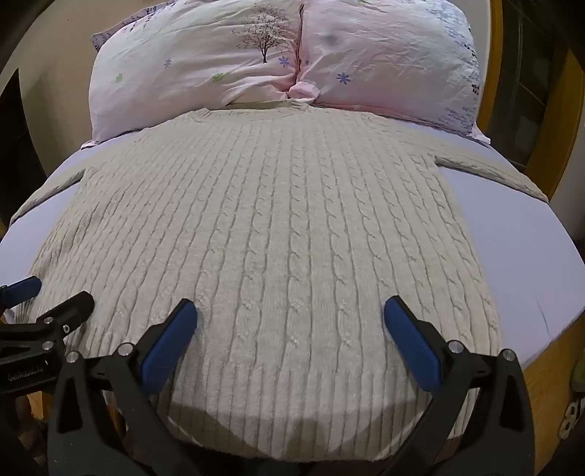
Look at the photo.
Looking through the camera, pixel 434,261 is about 6.0 in away.
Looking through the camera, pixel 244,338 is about 4.5 in away.
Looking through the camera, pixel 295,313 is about 4.9 in away.
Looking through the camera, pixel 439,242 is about 6.6 in away.
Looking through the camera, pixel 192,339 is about 4.3 in away.
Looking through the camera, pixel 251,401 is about 3.6 in away.
